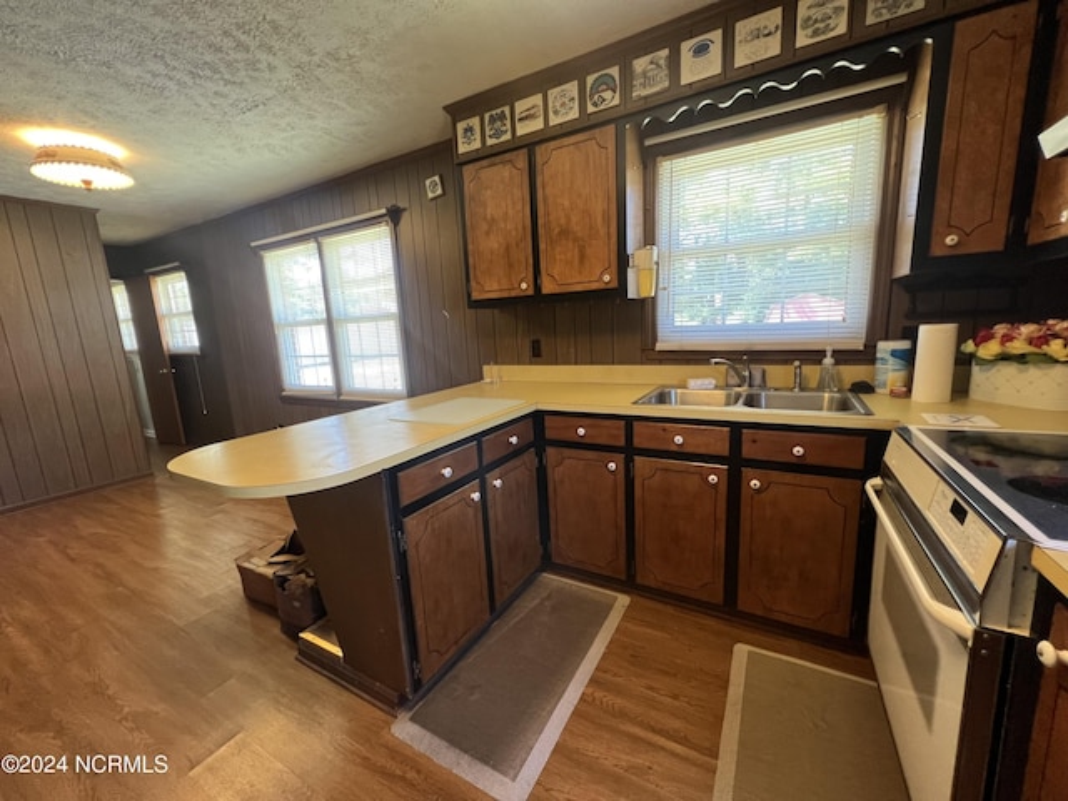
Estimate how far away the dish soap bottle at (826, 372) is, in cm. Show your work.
Endpoints: (832, 347), (823, 392)
Actual size ≈ 20.2 cm
Apparent size = sqrt((832 - 823)^2 + (392 - 347)^2) = 46 px
Focal length ≈ 420 px
Depth = focal length * actual size / apparent size = 420 * 20.2 / 46 = 184.4 cm
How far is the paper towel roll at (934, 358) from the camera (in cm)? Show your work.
Endpoints: (938, 323), (930, 403)
Actual size ≈ 29.1 cm
Apparent size = sqrt((938 - 930)^2 + (403 - 323)^2) = 80 px
Depth = focal length * actual size / apparent size = 420 * 29.1 / 80 = 152.8 cm
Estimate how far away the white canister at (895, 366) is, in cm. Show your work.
Endpoints: (892, 340), (887, 394)
Actual size ≈ 22.0 cm
Apparent size = sqrt((892 - 887)^2 + (394 - 340)^2) = 54 px
Depth = focal length * actual size / apparent size = 420 * 22.0 / 54 = 171.1 cm
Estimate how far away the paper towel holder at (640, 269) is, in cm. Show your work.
Endpoints: (642, 246), (642, 299)
Actual size ≈ 25.1 cm
Apparent size = 299 - 246 = 53 px
Depth = focal length * actual size / apparent size = 420 * 25.1 / 53 = 198.9 cm
